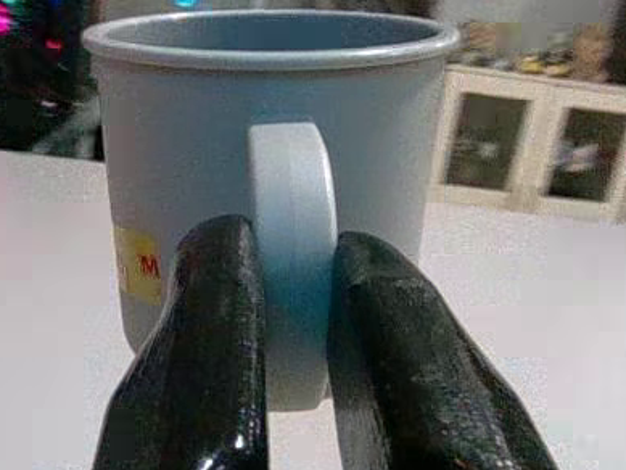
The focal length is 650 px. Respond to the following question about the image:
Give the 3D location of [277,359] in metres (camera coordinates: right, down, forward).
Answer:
(-0.005, 0.018, 0.096)

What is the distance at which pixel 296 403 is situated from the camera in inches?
3.98

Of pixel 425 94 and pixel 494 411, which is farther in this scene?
pixel 425 94

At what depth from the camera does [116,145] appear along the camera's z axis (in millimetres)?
140

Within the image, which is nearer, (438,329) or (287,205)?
(438,329)

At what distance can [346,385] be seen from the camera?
8.1cm

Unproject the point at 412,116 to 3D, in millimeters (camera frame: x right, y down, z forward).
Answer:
(20, -24, 136)

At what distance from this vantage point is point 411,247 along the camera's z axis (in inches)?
6.26

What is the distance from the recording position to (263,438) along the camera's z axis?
61 mm

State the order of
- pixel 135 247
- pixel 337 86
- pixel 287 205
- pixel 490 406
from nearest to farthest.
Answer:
pixel 490 406 → pixel 287 205 → pixel 337 86 → pixel 135 247

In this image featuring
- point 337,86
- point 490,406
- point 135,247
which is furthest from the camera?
point 135,247

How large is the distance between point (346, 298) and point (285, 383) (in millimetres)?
24

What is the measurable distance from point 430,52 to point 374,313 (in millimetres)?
75

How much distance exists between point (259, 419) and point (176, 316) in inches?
0.65

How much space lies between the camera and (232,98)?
11.5 centimetres

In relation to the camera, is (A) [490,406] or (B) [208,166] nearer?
(A) [490,406]

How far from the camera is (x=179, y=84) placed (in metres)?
0.118

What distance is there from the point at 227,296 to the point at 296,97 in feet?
0.171

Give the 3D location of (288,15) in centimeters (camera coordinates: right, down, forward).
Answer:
(-0.7, -6.1, 18.1)

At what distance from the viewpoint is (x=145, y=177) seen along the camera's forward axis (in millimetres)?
134

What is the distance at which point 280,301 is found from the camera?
0.093 metres

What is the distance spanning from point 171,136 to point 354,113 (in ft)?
0.115

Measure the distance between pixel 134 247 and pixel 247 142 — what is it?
0.153ft
